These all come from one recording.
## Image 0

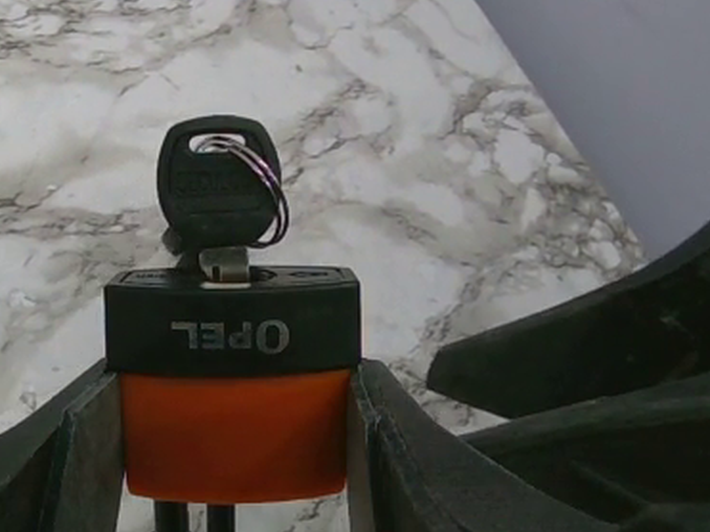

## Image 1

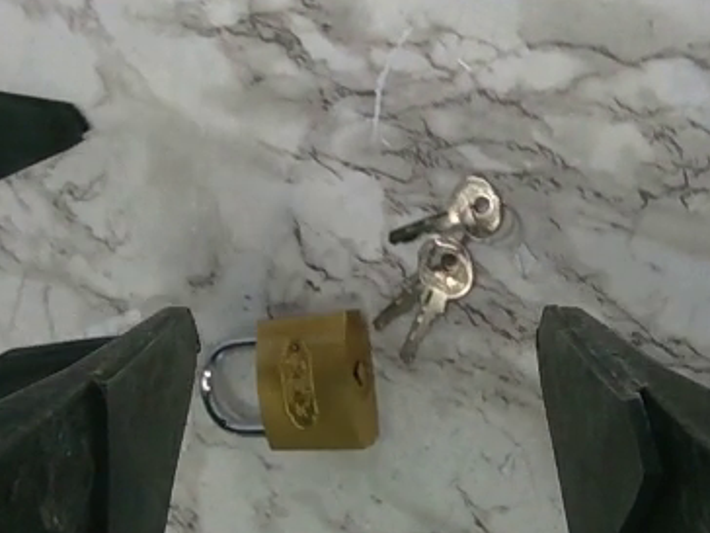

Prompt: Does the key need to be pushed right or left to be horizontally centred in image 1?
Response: Left.

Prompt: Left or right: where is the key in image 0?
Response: Left.

